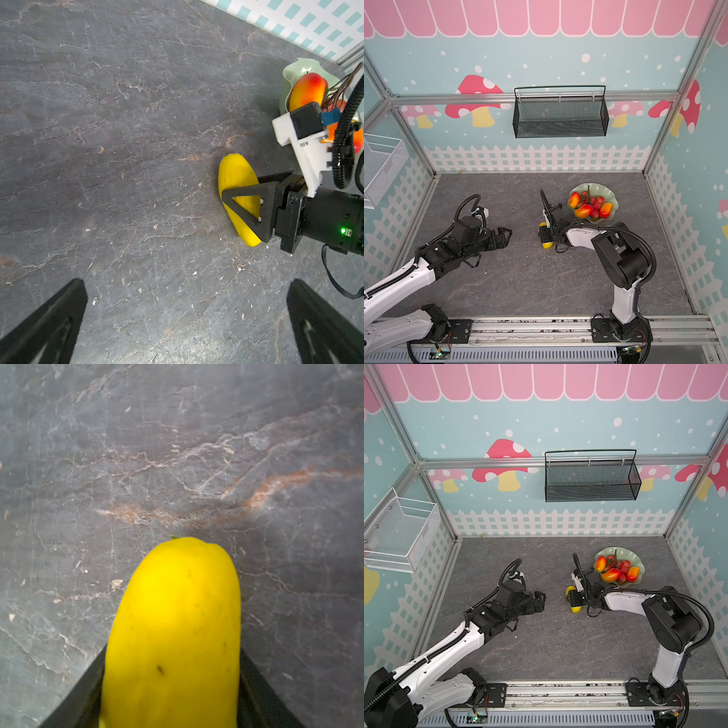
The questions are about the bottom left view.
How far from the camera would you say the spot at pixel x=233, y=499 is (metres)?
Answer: 0.109 metres
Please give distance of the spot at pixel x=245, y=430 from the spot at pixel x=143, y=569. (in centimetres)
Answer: 8.8 centimetres
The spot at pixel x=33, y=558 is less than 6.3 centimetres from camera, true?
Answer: no
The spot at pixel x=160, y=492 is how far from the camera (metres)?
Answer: 0.120 metres
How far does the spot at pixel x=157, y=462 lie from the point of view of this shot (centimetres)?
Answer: 12.2 centimetres
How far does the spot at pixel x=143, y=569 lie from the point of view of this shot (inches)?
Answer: 3.2 inches
